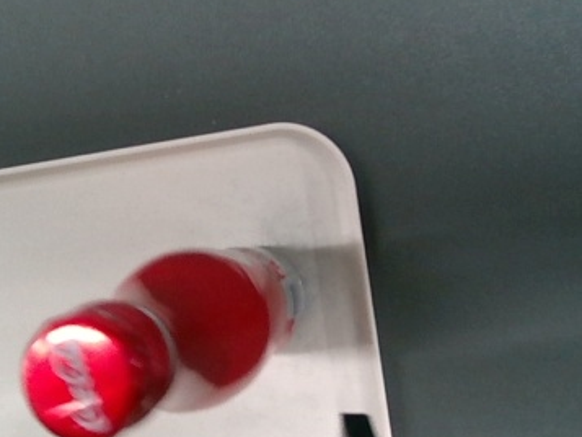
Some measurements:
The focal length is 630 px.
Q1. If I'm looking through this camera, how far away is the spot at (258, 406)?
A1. Approx. 11.9 inches

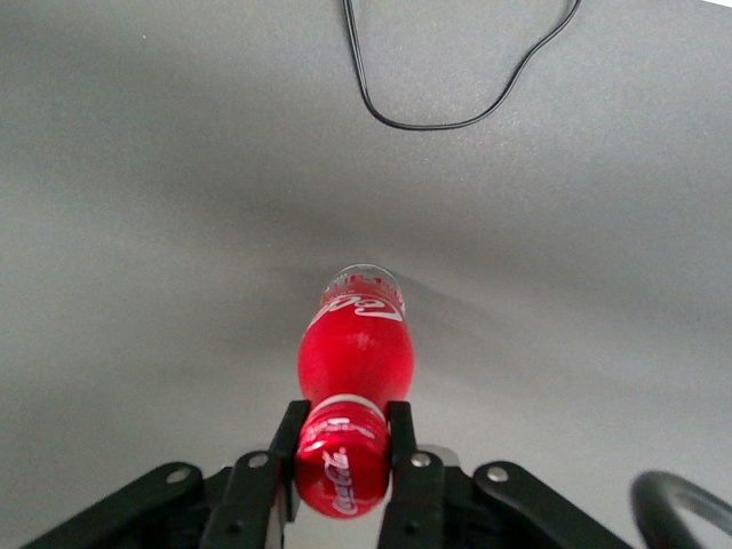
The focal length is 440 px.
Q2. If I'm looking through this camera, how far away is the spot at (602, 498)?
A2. Approx. 12.8 inches

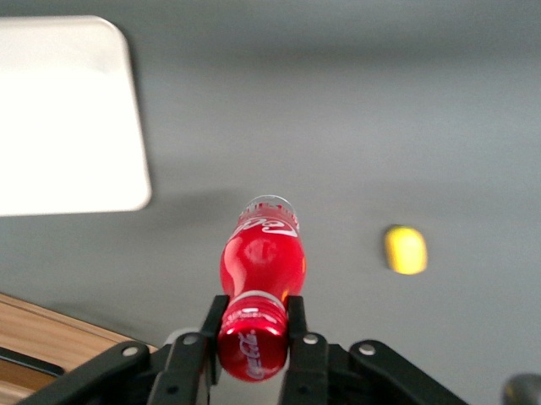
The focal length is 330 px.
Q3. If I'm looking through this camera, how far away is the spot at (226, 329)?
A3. Approx. 4.6 inches

